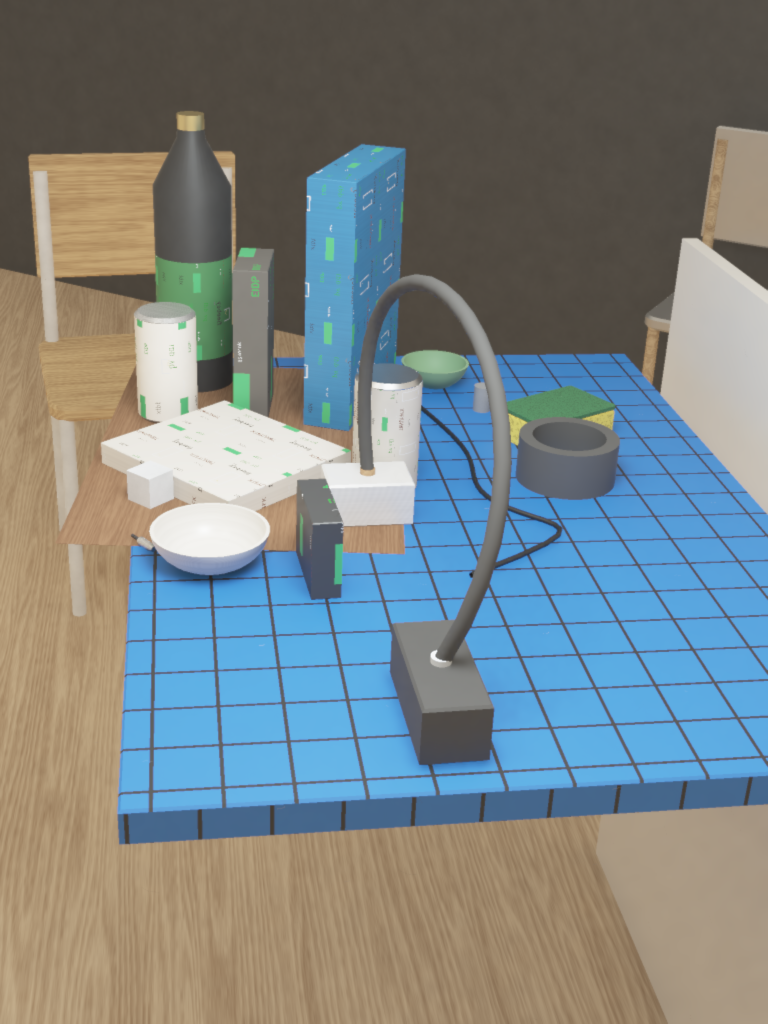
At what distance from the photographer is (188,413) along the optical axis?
145.0 cm

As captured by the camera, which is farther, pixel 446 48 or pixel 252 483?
pixel 446 48

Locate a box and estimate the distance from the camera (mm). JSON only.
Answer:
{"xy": [226, 455], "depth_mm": 1354}

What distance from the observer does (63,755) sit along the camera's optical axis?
2.325 metres

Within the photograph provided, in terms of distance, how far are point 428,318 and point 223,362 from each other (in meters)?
2.606

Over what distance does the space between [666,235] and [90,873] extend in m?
2.407

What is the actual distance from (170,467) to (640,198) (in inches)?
103.90

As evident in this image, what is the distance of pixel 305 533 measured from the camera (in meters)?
1.157

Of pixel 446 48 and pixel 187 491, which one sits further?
pixel 446 48

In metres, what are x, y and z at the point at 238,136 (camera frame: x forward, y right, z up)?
(4.213, -0.458, 1.182)

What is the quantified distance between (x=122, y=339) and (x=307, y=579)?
186.0 cm

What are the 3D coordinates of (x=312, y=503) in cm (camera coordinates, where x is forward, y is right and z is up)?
(114.9, -6.1, 0.7)

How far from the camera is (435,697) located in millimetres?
938

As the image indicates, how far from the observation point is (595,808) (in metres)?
0.946

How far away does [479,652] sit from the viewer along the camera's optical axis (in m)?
1.084

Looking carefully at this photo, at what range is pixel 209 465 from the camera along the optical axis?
1.330 meters

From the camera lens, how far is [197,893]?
203.3 centimetres

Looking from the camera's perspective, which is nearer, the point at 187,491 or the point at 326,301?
the point at 187,491
